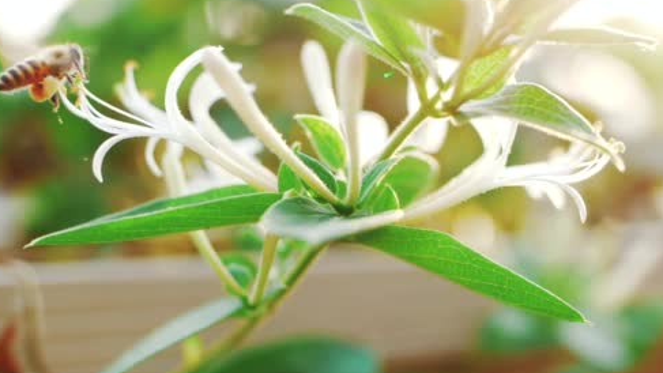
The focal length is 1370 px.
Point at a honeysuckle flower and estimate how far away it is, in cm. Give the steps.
Location: (169, 124)
Opposite edges: (60, 91), (272, 173)
Span in the image = sqrt((272 - 60)**2 + (173 - 91)**2) = 227 px
Real span ~ 3.4 cm
Distance from the camera = focal length * real span / span in the image = 1370 * 3.4 / 227 = 20.5 cm
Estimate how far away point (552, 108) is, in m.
0.17
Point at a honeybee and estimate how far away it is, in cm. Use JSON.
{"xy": [45, 72], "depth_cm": 20.9}
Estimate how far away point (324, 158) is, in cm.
20.1
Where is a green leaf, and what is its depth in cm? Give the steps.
Location: (164, 219)
Opposite edges: (30, 244), (278, 198)
Span in the image = sqrt((278 - 30)**2 + (244 - 198)**2) = 252 px
Real span ~ 3.4 cm
Distance from the camera = focal length * real span / span in the image = 1370 * 3.4 / 252 = 18.5 cm
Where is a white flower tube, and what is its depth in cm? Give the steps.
Location: (351, 110)
Opposite edges: (350, 41), (353, 203)
Span in the image = sqrt((353 - 350)**2 + (203 - 41)**2) = 162 px
Real span ~ 2.0 cm
Distance from the camera = focal length * real span / span in the image = 1370 * 2.0 / 162 = 16.9 cm
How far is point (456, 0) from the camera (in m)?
0.17
